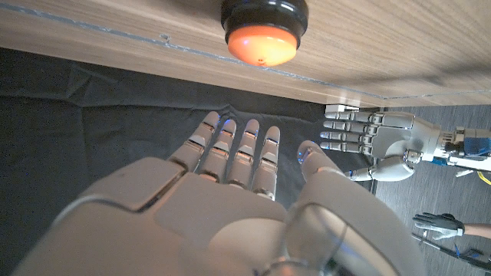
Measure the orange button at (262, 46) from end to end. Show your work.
True span ~ 6.2 cm
Edges: (229, 46), (296, 46)
Apparent span = 296 - 229 = 67 px
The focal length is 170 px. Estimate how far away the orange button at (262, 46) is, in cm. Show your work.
Depth = focal length * true span / apparent span = 170 * 6.2 / 67 = 15.7 cm
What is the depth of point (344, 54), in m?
0.242
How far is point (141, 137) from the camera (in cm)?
51.2
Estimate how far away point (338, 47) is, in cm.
22.5
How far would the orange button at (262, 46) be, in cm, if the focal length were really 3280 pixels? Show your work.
Depth = focal length * true span / apparent span = 3280 * 6.2 / 67 = 303.5 cm
